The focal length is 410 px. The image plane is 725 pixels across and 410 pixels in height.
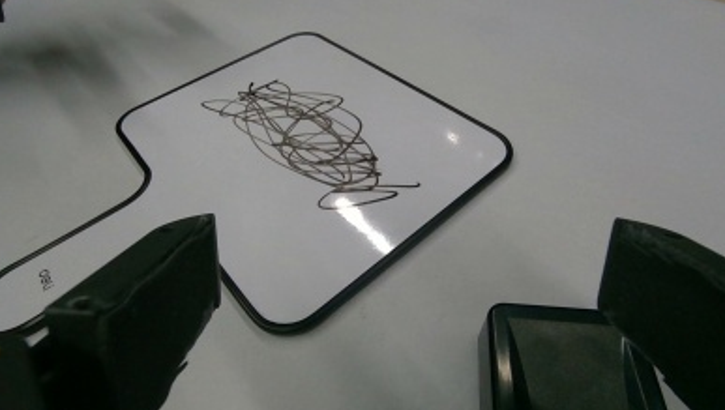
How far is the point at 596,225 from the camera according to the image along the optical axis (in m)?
0.188

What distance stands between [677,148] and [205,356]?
0.254 m

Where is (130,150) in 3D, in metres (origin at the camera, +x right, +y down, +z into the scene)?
(-0.142, -0.033, 0.249)

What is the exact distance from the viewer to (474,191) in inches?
8.02

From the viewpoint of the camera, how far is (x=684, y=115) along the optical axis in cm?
23.0

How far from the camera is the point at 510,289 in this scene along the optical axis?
6.77 inches

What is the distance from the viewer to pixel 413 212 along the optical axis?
0.198m

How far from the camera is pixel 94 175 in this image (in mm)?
242

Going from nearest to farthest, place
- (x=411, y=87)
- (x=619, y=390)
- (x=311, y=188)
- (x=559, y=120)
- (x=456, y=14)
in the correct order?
(x=619, y=390)
(x=311, y=188)
(x=559, y=120)
(x=411, y=87)
(x=456, y=14)

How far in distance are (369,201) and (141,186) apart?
0.130m

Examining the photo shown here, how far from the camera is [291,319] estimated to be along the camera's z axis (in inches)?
6.67

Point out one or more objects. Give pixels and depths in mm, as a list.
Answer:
- scribbled whiteboard paddle [298,152]: 233 mm
- black block [553,367]: 126 mm

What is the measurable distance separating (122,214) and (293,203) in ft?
0.301

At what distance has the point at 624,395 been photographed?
120 mm

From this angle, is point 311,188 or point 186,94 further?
point 186,94

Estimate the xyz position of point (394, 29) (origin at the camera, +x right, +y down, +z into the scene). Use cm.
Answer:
(2.5, -13.9, 31.8)

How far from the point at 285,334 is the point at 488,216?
0.108 m

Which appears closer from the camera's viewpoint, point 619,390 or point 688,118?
point 619,390
